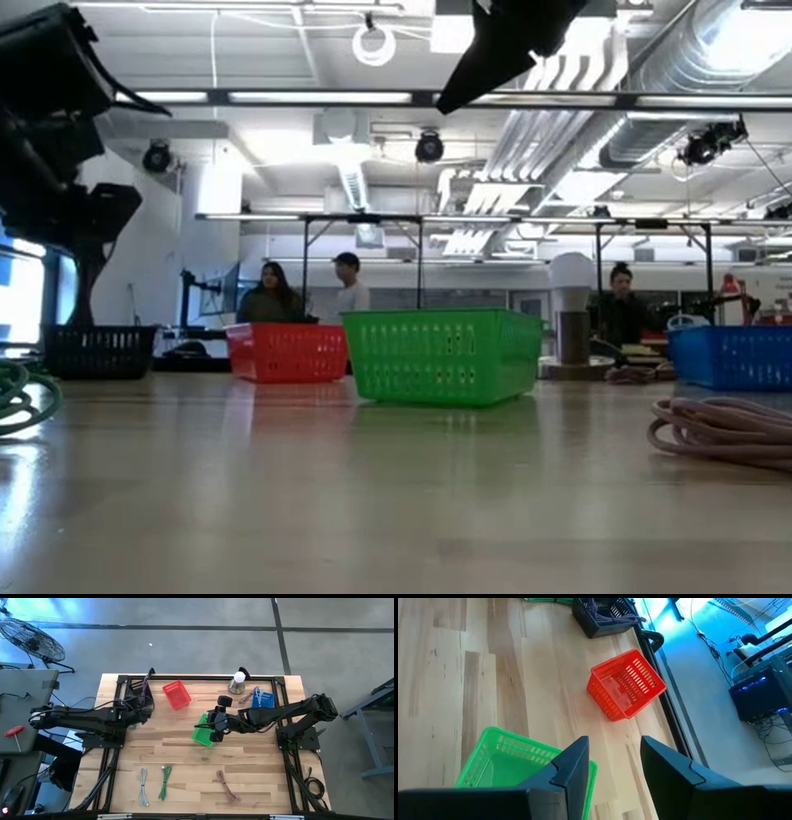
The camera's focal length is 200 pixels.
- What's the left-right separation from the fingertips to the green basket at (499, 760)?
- 14.7 cm to the left.
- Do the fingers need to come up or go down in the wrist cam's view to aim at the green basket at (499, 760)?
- Down, toward the green basket at (499, 760).
